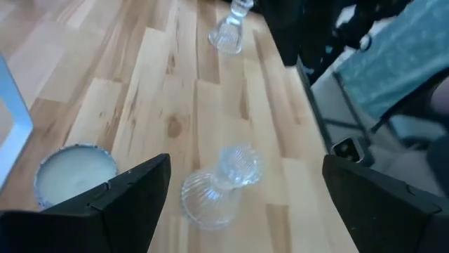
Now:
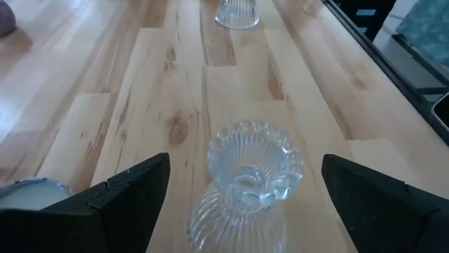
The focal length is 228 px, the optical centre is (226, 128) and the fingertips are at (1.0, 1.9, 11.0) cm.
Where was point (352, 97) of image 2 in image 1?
[291, 128]
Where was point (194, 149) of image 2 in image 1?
[185, 143]
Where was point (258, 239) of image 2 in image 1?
[225, 207]
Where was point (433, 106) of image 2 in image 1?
[332, 148]
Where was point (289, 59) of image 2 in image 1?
[257, 90]
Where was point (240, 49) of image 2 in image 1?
[224, 71]
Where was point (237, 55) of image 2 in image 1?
[221, 75]
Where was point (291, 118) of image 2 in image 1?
[251, 135]
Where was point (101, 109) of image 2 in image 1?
[114, 96]
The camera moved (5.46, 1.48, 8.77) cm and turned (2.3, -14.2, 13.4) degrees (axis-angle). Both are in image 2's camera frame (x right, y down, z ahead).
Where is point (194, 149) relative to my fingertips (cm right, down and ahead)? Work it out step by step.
Same point in image 1: (185, 143)
Lens distortion: small
Corrected for the turn = (185, 143) rotated by (-2.3, 14.2, -13.4) degrees = (247, 154)
Disparity in x = 247 - 194 = 53 px
Pixels from centre = 247 - 226 = 21 px
Depth = (focal length × move right - pixels from centre × move ahead) / disparity = (228 × 5.46 - 21 × 8.77) / 53 = (1244.88 - 184.17) / 53 = 1060.71 / 53 = 20.0 cm
Right of the camera = (x - centre x) × depth / focal length = (194 - 226) × 20.0 / 228 = -2.8 cm
Down from the camera = (y - centre y) × depth / focal length = (149 - 128) × 20.0 / 228 = 1.8 cm
Offset = (right, down, depth) - fingertips = (-2.8, 1.8, 20.0) - (1.0, 1.9, 11.0) = (-3.8, -0.1, 9.0) cm
Between the fingers? no
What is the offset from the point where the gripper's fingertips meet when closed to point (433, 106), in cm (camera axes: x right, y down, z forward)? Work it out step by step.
Same point in image 1: (332, 148)
Lens distortion: small, but the shift is too small to rely on once the turn is undone
Estimated depth ≈ 22.3 cm
Right of the camera ≈ 20.6 cm
Down from the camera ≈ -2.2 cm
Offset = (right, down, depth) - fingertips = (20.6, -2.2, 22.3) - (1.0, 1.9, 11.0) = (19.6, -4.1, 11.3) cm
Between the fingers? no
